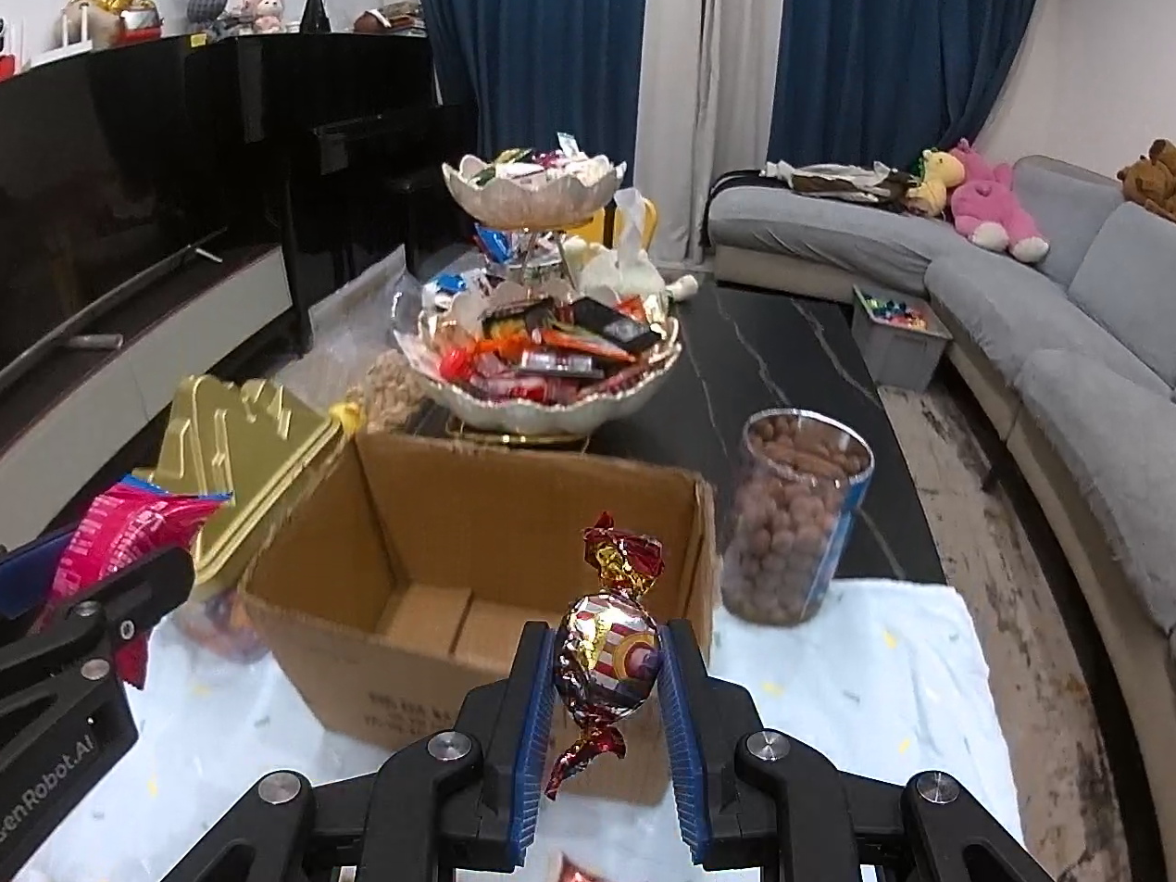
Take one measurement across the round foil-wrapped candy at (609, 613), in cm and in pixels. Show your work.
Real size ≈ 5.1 cm
Endpoints: (600, 755), (615, 524)
Apparent size = √((615 - 600)² + (755 - 524)²) = 231 px
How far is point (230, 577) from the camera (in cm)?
32.9
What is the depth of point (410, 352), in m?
0.503
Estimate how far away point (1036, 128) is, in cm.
172.8
